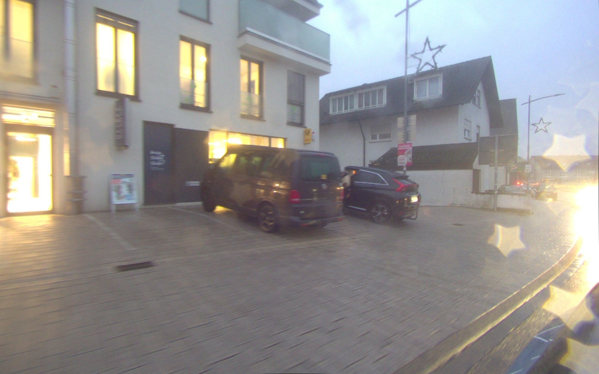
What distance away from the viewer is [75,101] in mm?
8677

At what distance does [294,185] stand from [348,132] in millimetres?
20959

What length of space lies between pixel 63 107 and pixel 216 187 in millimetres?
4688

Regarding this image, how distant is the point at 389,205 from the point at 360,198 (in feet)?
3.09

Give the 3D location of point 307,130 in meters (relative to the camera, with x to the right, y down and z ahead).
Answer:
(0.57, -2.45, 14.77)

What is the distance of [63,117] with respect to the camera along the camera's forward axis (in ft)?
28.1

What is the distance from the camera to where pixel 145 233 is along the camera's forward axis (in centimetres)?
625

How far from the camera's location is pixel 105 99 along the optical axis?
30.4 feet

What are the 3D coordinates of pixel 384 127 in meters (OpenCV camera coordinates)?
(7.09, -4.31, 24.65)

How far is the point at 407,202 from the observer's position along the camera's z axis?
369 inches

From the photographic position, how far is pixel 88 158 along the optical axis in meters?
9.02

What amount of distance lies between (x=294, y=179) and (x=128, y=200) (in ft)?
18.0

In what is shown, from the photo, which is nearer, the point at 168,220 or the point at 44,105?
the point at 168,220

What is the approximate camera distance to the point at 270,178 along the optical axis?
23.6 feet

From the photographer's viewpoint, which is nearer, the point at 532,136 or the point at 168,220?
the point at 168,220

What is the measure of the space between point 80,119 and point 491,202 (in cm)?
1901

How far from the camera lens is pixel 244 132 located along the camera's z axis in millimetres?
12832

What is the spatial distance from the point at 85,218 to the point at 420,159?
18.4 m

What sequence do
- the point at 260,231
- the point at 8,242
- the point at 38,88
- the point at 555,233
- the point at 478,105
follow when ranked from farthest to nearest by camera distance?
the point at 478,105 > the point at 555,233 > the point at 38,88 > the point at 260,231 > the point at 8,242

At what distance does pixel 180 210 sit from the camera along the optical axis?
367 inches

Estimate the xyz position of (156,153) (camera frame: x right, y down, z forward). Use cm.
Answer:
(-470, -97, 1049)

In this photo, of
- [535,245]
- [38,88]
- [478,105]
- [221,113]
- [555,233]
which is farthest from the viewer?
[478,105]

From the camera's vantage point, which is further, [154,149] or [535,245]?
[154,149]
